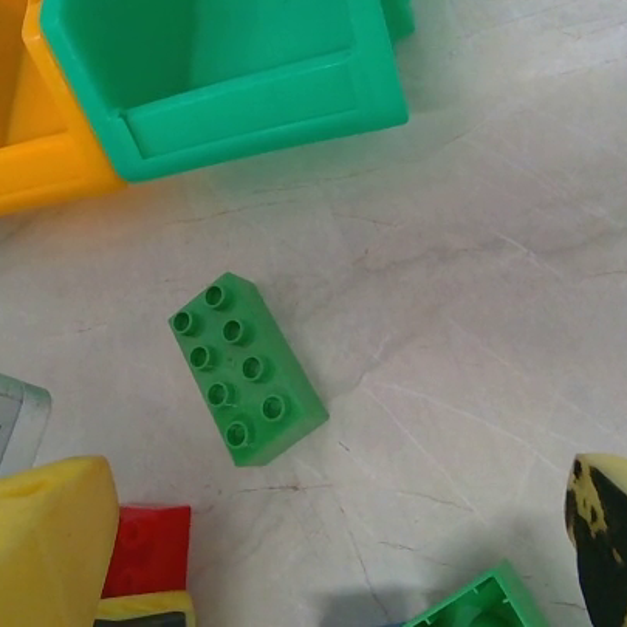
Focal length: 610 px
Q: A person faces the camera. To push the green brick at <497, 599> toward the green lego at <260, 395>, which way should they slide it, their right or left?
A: Right
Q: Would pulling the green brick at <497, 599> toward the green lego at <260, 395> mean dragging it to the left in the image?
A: Yes
